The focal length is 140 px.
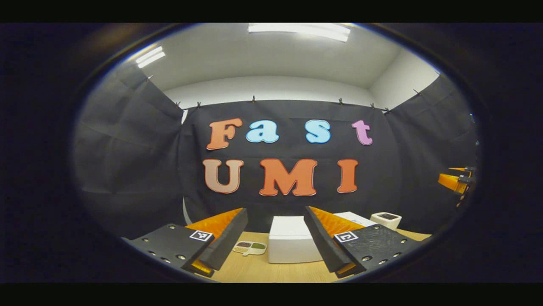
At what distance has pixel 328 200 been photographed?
70.6cm

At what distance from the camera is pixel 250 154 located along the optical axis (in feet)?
2.833

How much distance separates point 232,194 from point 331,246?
85.8 cm

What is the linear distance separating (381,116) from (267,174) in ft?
3.184

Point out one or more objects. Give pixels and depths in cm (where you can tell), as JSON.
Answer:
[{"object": "wooden table", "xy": [254, 270]}, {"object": "white microwave", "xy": [290, 243], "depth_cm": 32.6}, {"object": "small white tray", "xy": [250, 247]}]

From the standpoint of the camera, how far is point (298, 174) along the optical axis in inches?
30.79

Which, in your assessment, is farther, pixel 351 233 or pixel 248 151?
pixel 248 151

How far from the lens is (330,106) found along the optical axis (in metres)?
0.846

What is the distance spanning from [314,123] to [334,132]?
0.147 metres

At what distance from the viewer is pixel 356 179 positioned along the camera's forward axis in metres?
0.691

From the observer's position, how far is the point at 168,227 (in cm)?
6.3

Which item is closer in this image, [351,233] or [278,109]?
[351,233]

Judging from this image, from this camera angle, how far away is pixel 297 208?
74.2 cm

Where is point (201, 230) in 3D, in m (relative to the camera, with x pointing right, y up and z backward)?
(-0.053, -0.065, -0.079)

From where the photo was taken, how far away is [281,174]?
802 millimetres

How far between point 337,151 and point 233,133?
70.0 cm

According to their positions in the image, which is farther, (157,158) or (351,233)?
(157,158)

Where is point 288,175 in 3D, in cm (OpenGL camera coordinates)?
(10.1, -13.5, -79.4)
